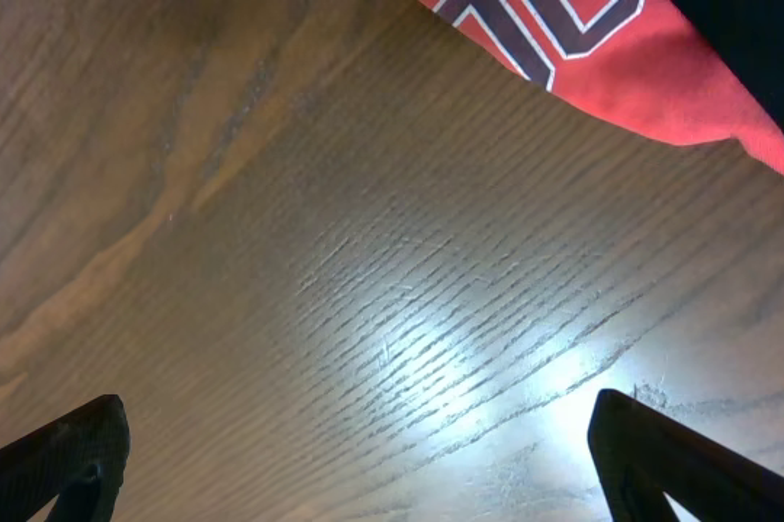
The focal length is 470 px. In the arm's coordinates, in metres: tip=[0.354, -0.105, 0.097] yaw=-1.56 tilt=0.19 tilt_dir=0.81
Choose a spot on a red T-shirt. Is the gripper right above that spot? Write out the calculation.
Red T-shirt: at (614, 52)
Going straight down, the gripper lands at: (390, 266)
Error right in the image: about 0.073 m
Error up in the image: about 0.082 m
Image right, in the arm's axes = (cos(yaw), sin(yaw)) = (cos(-1.56), sin(-1.56)) = (0.011, -1.000)
Image up, in the arm's axes = (-sin(yaw), cos(yaw)) = (1.000, 0.011)
Move = error right * image right + error up * image up = 0.073 * (0.011, -1.000) + 0.082 * (1.000, 0.011) = (0.083, -0.072) m
Target = tip + move = (0.354, -0.105) + (0.083, -0.072) = (0.437, -0.177) m
Length of the move = sqrt(0.083^2 + (-0.072)^2) = 0.110 m
Lined up (within 0.02 m)? 0.110 >= 0.02, so no
